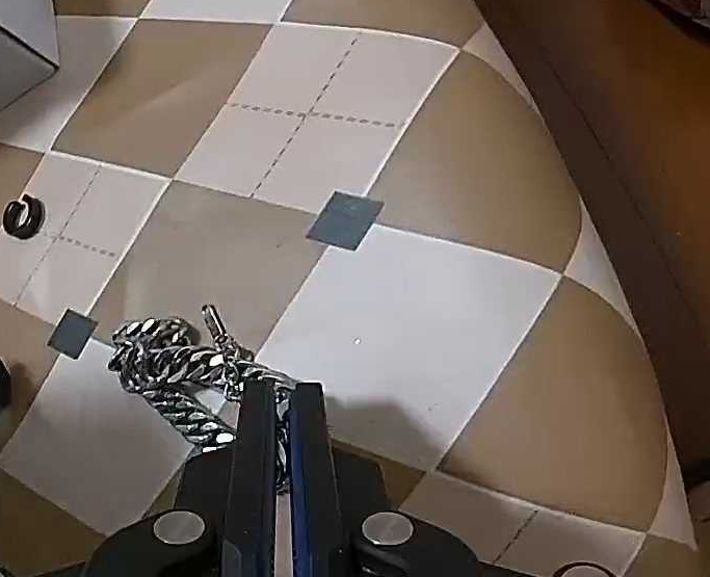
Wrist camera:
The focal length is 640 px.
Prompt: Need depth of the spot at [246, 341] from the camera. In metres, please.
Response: 0.152 m

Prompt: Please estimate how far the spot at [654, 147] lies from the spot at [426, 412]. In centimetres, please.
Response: 51.1 cm

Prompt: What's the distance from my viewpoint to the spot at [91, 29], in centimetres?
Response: 18.6 cm

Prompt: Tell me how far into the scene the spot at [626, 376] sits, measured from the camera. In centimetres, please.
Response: 13.1 cm

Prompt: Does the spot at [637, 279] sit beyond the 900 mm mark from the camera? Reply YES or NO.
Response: NO

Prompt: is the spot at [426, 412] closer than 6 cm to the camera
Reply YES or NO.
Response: NO

